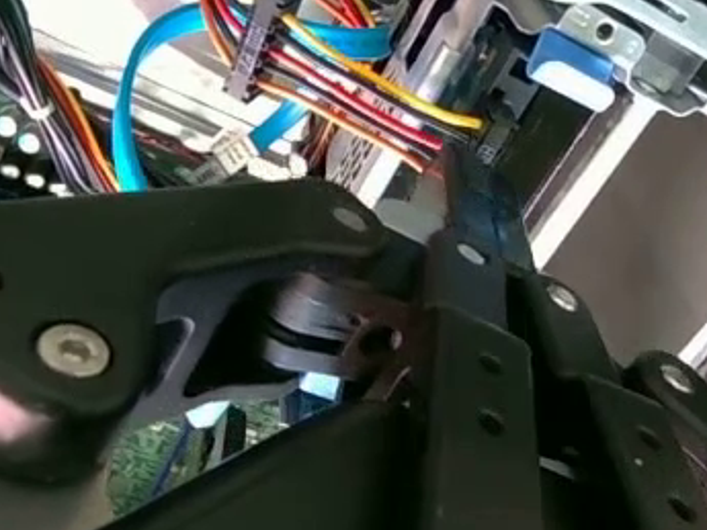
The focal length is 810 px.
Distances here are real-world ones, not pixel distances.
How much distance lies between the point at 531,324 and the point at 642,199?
15.7 centimetres

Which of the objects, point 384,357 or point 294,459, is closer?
point 294,459

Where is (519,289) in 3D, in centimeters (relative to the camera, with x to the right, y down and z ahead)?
(2.6, 0.4, 12.6)

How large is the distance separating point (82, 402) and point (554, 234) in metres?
0.127

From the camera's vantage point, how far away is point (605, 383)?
0.099 meters

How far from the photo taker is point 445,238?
0.125 m

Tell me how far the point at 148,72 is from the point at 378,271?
0.750 feet

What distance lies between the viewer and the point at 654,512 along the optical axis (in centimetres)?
8.0

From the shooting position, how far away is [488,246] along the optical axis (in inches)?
5.12

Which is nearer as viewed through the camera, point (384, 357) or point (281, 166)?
point (384, 357)

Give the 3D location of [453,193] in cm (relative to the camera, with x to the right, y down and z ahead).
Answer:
(1.8, -1.3, 14.1)

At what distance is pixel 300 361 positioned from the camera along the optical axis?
11.4 cm

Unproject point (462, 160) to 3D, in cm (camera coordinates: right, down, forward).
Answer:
(2.1, -2.0, 15.2)

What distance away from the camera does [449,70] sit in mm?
162

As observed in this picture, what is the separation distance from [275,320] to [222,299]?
0.013m

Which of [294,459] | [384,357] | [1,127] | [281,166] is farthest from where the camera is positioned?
[1,127]

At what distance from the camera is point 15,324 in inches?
2.85

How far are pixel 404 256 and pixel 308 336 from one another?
19 millimetres

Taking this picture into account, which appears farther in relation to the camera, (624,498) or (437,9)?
(437,9)

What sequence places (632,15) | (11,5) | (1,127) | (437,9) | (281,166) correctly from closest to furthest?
(632,15) < (437,9) < (11,5) < (281,166) < (1,127)

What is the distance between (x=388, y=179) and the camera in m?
0.176

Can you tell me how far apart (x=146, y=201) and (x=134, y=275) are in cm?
1.5

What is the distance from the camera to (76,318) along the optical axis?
76mm
